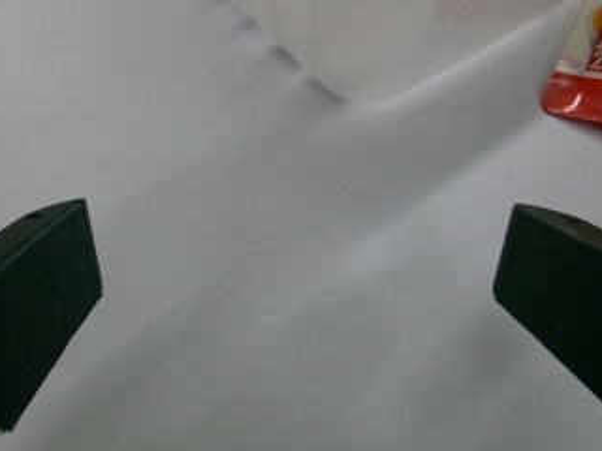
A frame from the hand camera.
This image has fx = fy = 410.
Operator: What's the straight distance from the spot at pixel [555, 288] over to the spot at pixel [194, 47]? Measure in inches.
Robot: about 6.5 inches
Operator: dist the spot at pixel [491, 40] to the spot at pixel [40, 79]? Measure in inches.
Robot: about 7.8 inches
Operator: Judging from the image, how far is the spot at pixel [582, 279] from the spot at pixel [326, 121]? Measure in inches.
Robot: about 4.2 inches
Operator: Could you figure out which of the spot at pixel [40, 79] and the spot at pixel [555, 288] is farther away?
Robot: the spot at pixel [40, 79]
